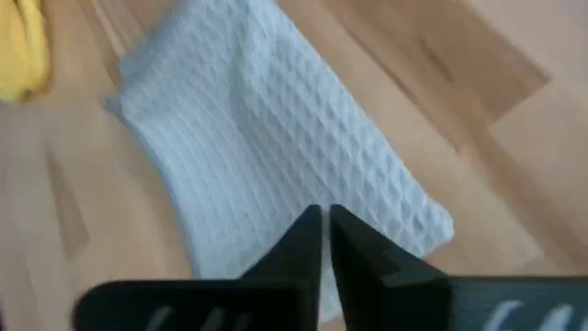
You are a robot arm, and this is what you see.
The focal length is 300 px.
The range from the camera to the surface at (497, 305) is 1.4 inches.
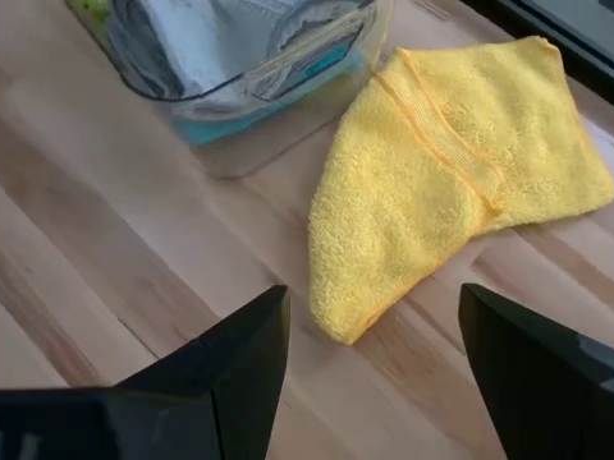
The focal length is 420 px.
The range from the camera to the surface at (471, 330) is 3.7 inches.
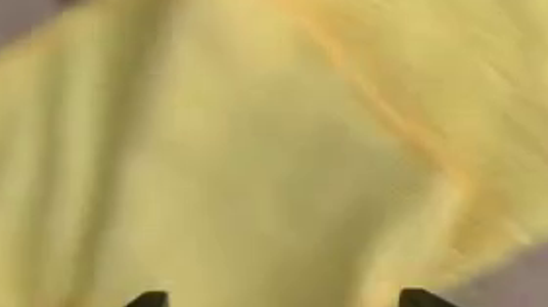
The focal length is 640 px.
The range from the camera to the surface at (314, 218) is 8.2 inches.
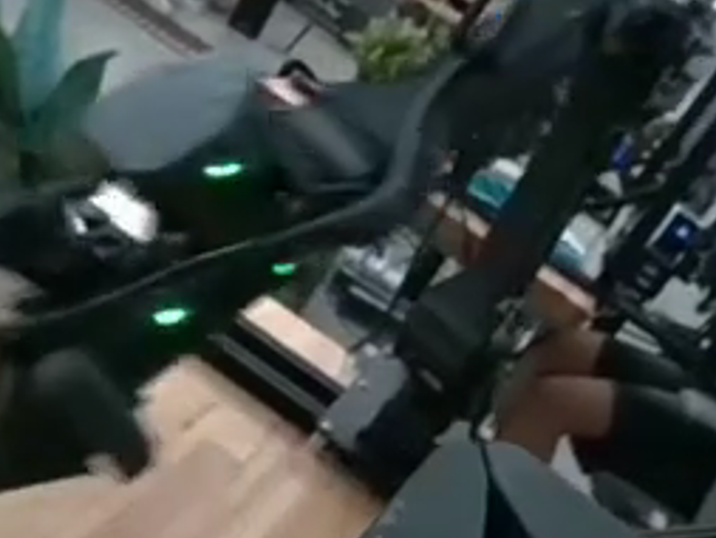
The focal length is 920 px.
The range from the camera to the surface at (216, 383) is 28.4 inches.
